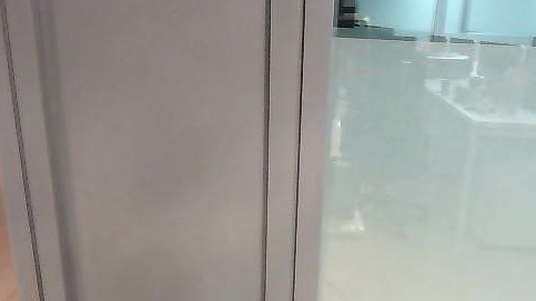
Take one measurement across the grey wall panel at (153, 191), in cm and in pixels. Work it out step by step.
Real size: about 24.4 cm
Opposite edges: (4, 191), (265, 191)
Size in the image = 265 - 4 = 261 px
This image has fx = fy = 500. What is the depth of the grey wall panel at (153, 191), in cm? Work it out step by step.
Depth = focal length * real size / size in the image = 500 * 24.4 / 261 = 46.7 cm
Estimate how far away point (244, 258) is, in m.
0.495
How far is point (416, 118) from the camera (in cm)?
47.6
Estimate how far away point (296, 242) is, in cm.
47.7
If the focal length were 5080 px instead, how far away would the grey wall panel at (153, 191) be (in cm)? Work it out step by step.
Depth = focal length * real size / size in the image = 5080 * 24.4 / 261 = 474.9 cm
